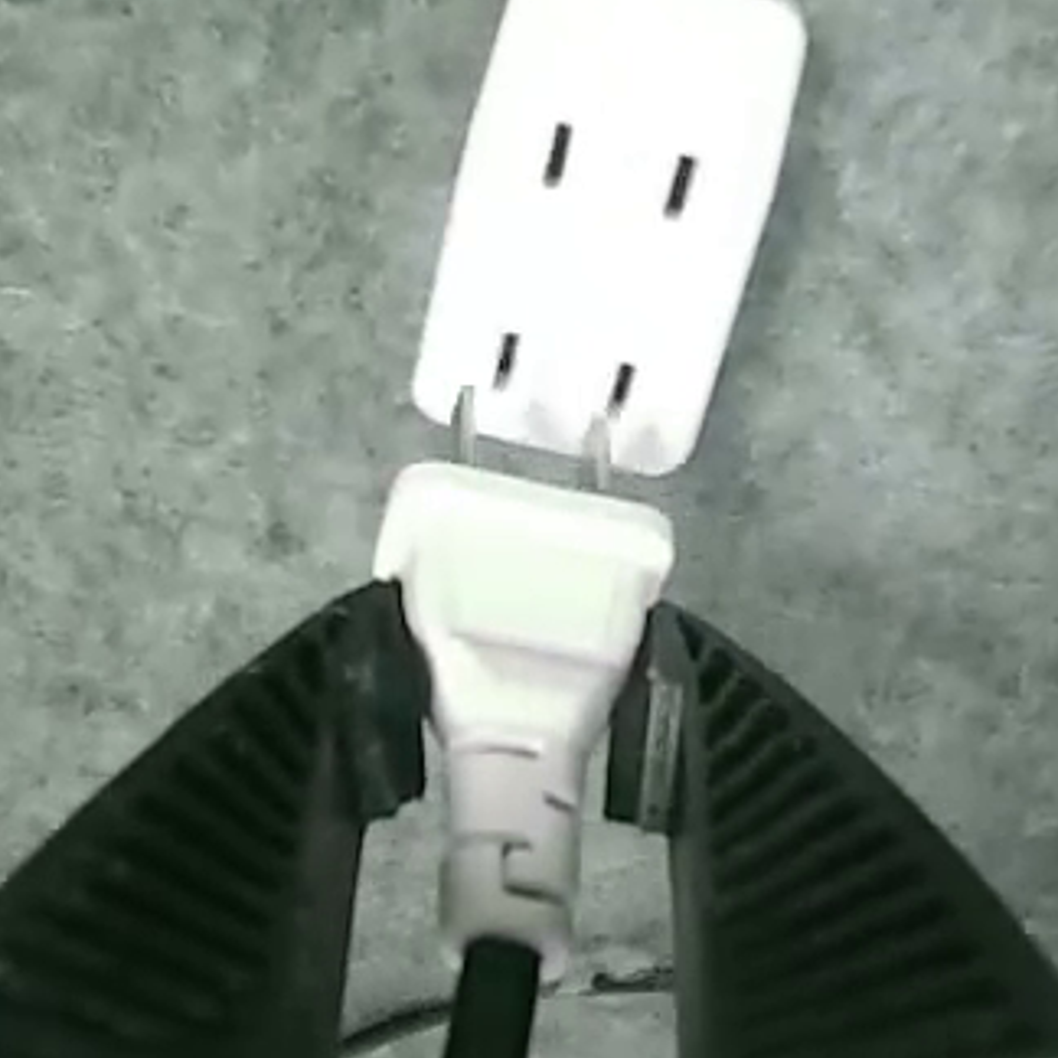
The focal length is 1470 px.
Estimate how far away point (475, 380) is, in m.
0.139
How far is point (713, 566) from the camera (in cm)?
18.6
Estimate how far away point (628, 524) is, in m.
0.130
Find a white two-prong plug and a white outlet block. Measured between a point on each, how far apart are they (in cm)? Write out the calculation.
White two-prong plug: pixel (514, 573), depth ≈ 12.8 cm
White outlet block: pixel (622, 230), depth ≈ 13.8 cm
Difference across the image ≈ 3.3 cm
Depth difference = 13.8 - 12.8 = 1.0 cm
Total distance = sqrt(difference across the image^2 + depth difference^2) = sqrt(3.3^2 + 1.0^2) = 3.4 cm
